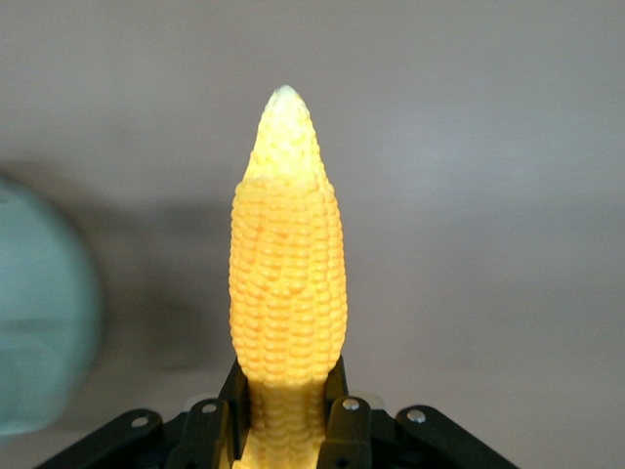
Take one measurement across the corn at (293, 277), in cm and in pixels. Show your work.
Real span ≈ 4.1 cm
Edge pixels: (229, 277), (345, 277)
Apparent span = 345 − 229 = 116 px
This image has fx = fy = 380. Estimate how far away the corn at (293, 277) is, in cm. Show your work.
Distance = focal length × real span / apparent span = 380 × 4.1 / 116 = 13.4 cm
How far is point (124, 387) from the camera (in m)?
0.367
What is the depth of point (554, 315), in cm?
34.7
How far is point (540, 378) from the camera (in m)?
0.355
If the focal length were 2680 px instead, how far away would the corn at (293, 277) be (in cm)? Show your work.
Distance = focal length × real span / apparent span = 2680 × 4.1 / 116 = 94.7 cm
